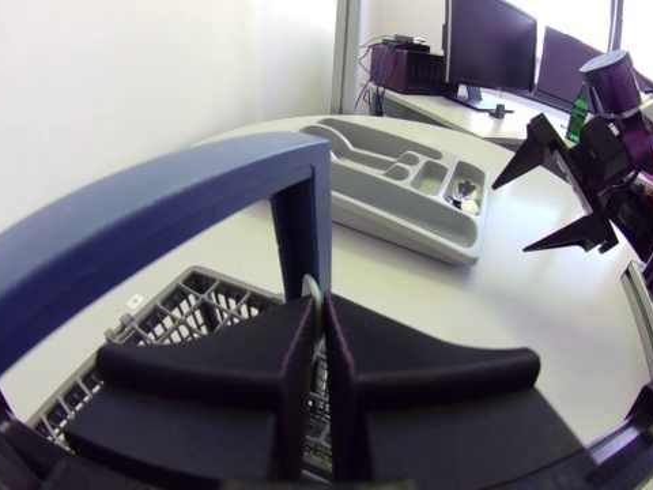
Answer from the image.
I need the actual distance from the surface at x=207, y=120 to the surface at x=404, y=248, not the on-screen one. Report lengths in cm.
around 57.1 cm
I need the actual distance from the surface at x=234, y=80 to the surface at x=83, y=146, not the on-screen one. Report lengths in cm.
around 44.5 cm
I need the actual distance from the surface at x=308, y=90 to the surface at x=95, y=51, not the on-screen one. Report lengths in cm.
around 84.5 cm
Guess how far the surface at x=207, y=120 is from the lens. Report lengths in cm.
around 66.5 cm
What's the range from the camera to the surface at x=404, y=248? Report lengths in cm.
around 37.3 cm
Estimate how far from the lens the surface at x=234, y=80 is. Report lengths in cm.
around 69.7 cm
